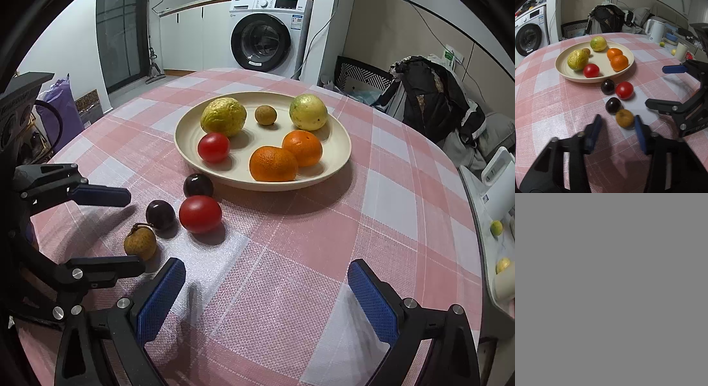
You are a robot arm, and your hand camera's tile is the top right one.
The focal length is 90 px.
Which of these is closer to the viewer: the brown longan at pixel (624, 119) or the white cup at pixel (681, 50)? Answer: brown longan
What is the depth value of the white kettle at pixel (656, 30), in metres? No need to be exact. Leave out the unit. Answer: 0.67
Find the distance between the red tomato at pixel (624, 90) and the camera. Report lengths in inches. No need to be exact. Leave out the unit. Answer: 6
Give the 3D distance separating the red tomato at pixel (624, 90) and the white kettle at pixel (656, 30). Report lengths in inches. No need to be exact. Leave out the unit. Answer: 37
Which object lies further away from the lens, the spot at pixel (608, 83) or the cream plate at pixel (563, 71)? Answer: cream plate at pixel (563, 71)
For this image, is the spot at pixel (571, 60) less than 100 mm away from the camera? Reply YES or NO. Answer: NO
